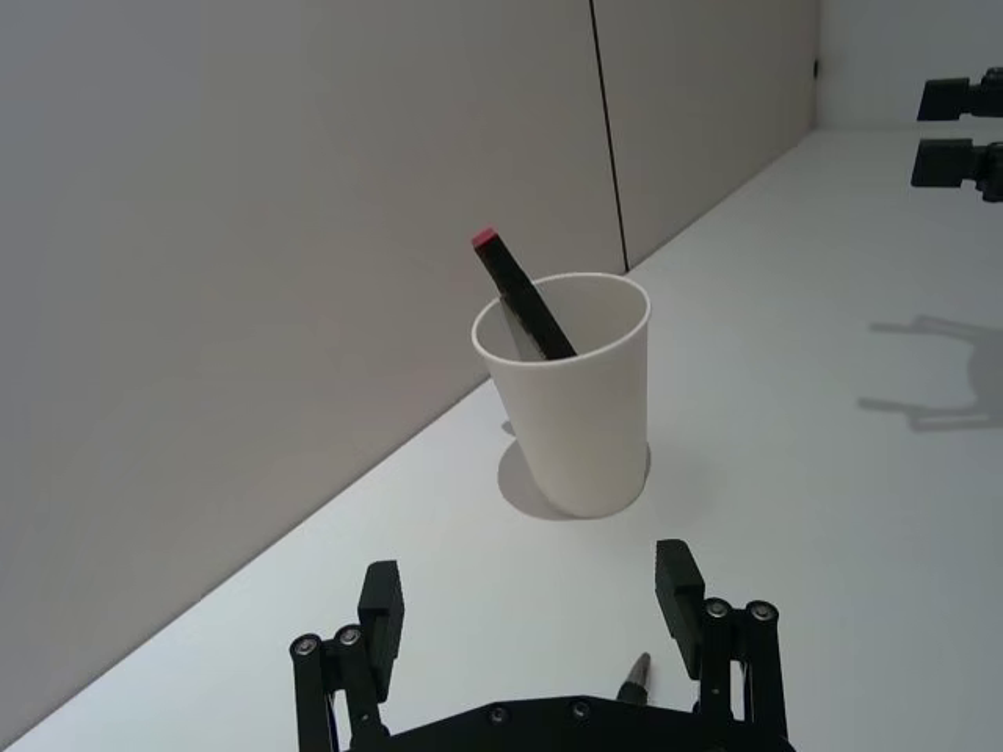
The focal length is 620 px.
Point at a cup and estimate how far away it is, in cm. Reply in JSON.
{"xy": [575, 411], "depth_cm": 29.1}
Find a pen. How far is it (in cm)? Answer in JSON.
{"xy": [517, 290], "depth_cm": 32.2}
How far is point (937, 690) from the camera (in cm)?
23.7
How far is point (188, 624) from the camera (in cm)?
33.2
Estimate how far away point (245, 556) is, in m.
0.36
